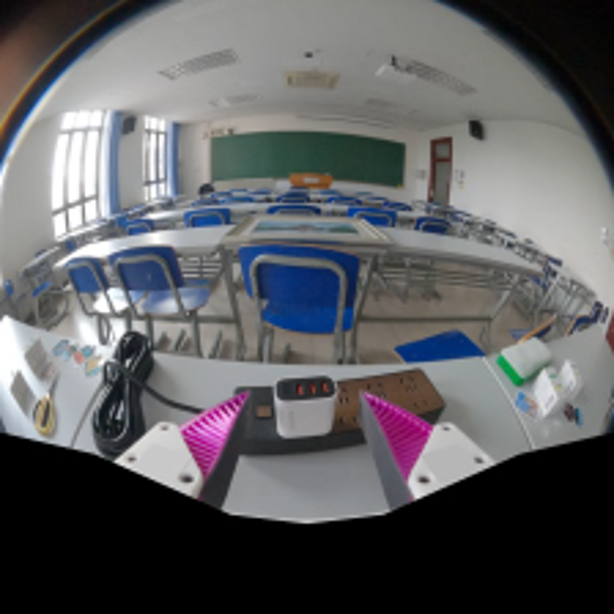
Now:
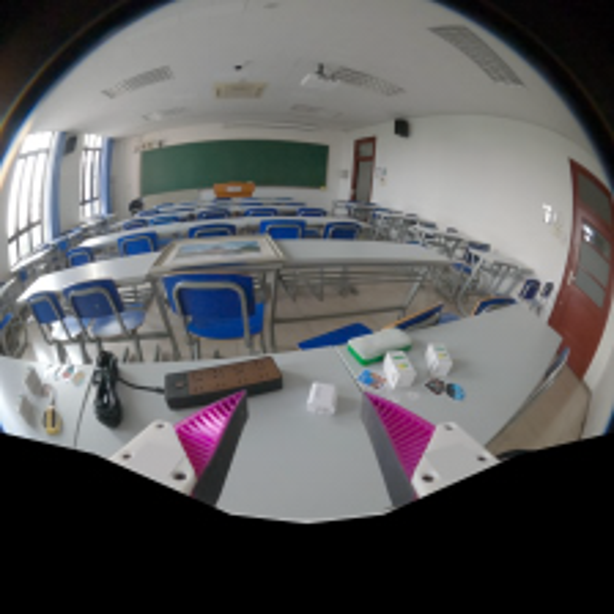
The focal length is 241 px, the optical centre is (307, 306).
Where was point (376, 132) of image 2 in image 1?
[452, 133]
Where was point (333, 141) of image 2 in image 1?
[409, 139]
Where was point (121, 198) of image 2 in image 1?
[190, 182]
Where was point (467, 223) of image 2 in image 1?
[541, 235]
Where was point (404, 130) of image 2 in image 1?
[479, 132]
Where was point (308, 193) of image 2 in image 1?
[386, 190]
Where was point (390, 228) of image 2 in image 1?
[469, 233]
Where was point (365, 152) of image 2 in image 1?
[442, 153]
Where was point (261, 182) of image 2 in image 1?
[338, 176]
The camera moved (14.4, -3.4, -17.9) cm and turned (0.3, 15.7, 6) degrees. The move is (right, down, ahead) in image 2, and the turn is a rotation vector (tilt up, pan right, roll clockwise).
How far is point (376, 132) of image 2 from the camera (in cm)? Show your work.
In image 1: (452, 133)
Lens distortion: too large to triangulate
Depth ≈ 470.8 cm
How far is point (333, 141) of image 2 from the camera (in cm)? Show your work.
In image 1: (409, 139)
Lens distortion: too large to triangulate
Depth ≈ 614.7 cm
